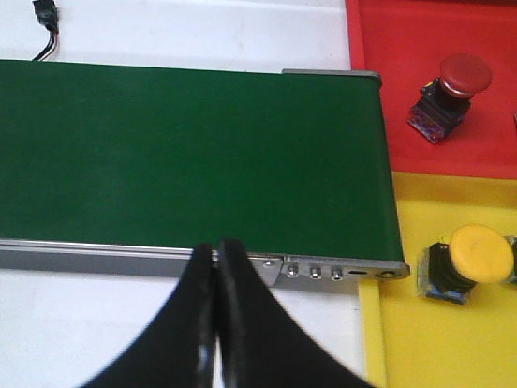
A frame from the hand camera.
[request] Picture a shutter sliding down over the image from the top. Which gets covered first: the small black connector at (45, 10) or the yellow mushroom-cap button at (482, 257)?
(A) the small black connector
(B) the yellow mushroom-cap button
[reply] (A)
[request] If you index the photo as a matrix with rows counted from the top, does the small black connector at (45, 10) sit in a later row than the yellow mushroom-cap button at (482, 257)?
(A) no
(B) yes
[reply] (A)
[request] If the small black connector at (45, 10) were pushed directly toward the centre of the photo, which way would it move in the image, right or left?
(A) left
(B) right
[reply] (B)
[request] Would nudging the small black connector at (45, 10) rightward in the camera's view give it more room from the yellow mushroom-cap button at (482, 257)?
(A) no
(B) yes
[reply] (A)
[request] If the yellow mushroom-cap button at (482, 257) were picked up and set down right beside the small black connector at (45, 10), would it have moved mostly away from the camera or toward the camera?
(A) toward the camera
(B) away from the camera
[reply] (B)
[request] As a diptych made by cutting this image in two, which panel shows the yellow mushroom-cap button at (482, 257), left or right?
(A) left
(B) right
[reply] (B)
